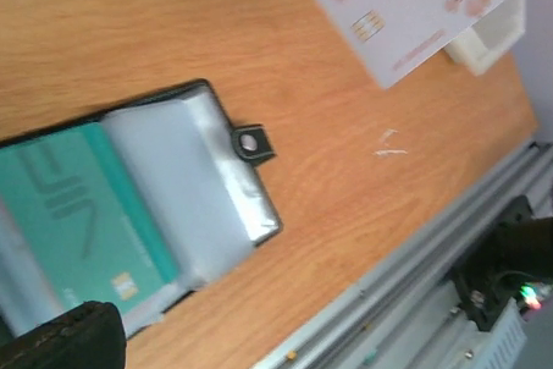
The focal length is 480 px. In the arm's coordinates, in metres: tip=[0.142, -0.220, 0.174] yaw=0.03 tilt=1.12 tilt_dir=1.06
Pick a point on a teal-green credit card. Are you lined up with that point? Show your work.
Teal-green credit card: at (62, 183)
Going straight down, the gripper lands at: (59, 350)
Error right in the image ≈ -0.020 m
Error up in the image ≈ 0.066 m
Image right, in the arm's axes = (cos(yaw), sin(yaw)) = (cos(0.03), sin(0.03)) = (1.000, 0.030)
Image up, in the arm's axes = (-sin(yaw), cos(yaw)) = (-0.030, 1.000)
Move = error right × image right + error up × image up = -0.020 × (1.000, 0.030) + 0.066 × (-0.030, 1.000) = (-0.022, 0.065) m
Target = tip + move = (0.142, -0.220) + (-0.022, 0.065) = (0.120, -0.155) m
Length of the move = √((-0.022)² + 0.065²) = 0.069 m
Lined up (within 0.02 m)? 0.069 ≥ 0.02, so no
